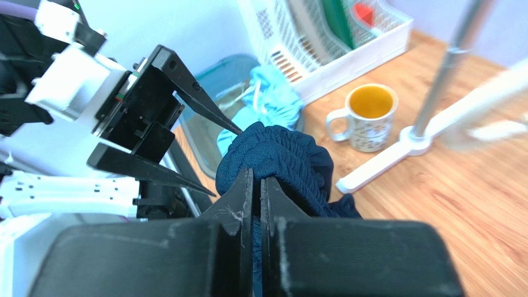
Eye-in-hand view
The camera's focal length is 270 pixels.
The physical width of the cup comes out to 10 cm.
The estimated depth of the light blue garment from the camera is 57 cm.
